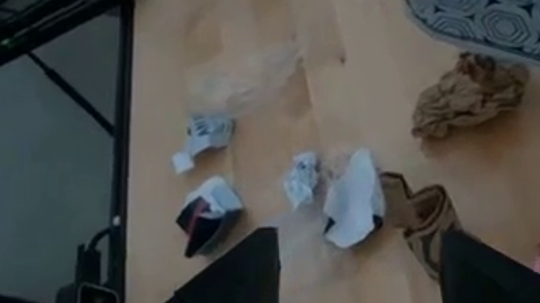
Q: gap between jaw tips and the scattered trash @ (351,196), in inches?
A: approx. 11.6 in
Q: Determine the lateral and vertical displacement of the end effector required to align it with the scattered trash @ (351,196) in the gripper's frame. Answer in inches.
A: right: 1.0 in, down: 4.3 in
